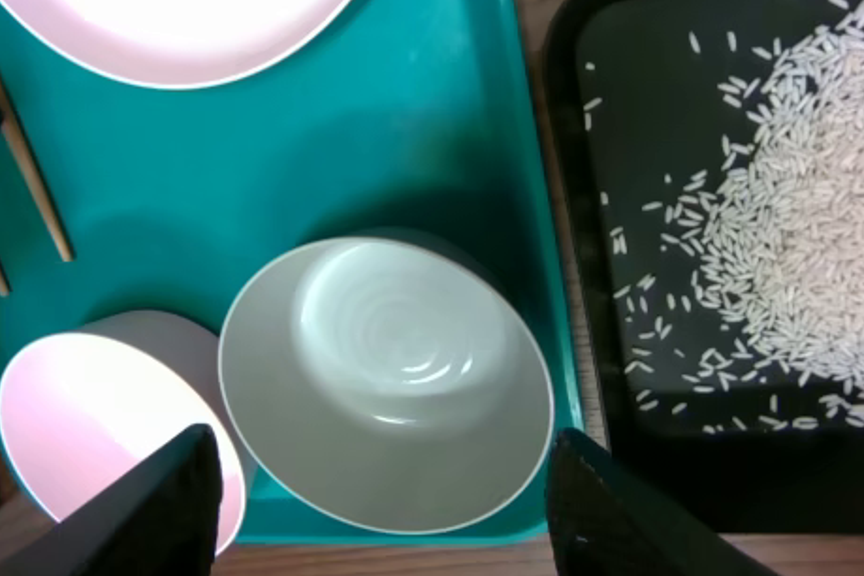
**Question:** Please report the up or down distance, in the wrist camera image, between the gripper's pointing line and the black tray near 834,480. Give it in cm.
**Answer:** down by 10.6 cm

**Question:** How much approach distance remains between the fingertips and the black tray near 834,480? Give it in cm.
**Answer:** approximately 9.7 cm

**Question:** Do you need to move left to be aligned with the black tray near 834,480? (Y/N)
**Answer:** N

